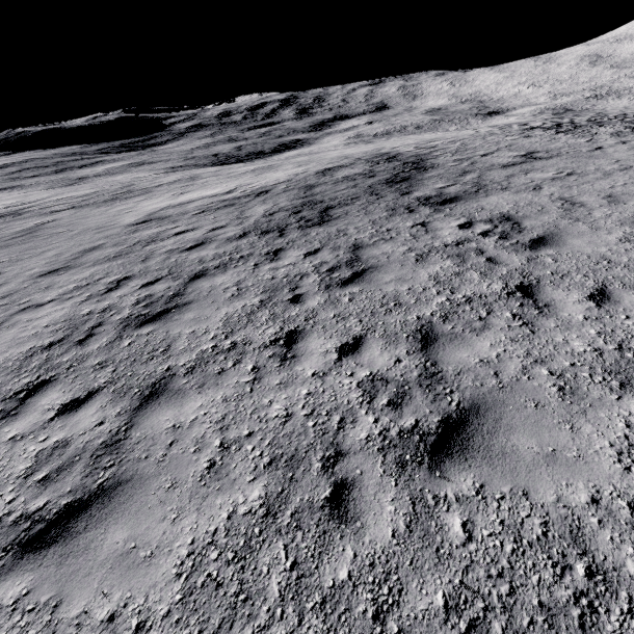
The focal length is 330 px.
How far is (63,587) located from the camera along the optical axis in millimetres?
2846

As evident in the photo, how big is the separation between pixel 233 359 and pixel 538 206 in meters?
9.29

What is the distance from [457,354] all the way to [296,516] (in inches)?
117

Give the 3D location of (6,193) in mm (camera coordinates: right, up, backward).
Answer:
(-58322, 23169, -62424)

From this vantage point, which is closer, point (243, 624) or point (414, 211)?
point (243, 624)

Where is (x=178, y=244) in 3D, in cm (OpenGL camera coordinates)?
(-445, 232, -1067)

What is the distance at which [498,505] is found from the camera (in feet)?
9.70

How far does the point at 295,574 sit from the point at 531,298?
5.29m

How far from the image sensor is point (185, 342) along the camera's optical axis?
582 centimetres

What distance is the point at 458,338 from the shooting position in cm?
494

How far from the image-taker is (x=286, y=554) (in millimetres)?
2843

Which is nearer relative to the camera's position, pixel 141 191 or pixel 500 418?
pixel 500 418

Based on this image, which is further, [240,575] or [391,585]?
[240,575]

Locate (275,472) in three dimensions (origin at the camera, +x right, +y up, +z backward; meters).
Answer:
(-0.43, -1.63, -3.49)

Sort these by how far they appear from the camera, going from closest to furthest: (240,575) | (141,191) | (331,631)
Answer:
1. (331,631)
2. (240,575)
3. (141,191)

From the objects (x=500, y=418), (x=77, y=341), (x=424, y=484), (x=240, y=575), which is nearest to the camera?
(x=240, y=575)

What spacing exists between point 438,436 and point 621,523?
152 centimetres

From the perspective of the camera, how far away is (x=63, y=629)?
2.60m

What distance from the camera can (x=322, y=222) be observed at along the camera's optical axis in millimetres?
10627

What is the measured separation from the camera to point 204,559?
9.48ft

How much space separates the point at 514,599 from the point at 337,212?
10623mm

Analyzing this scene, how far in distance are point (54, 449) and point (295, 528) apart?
3319 millimetres

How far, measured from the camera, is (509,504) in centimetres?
295
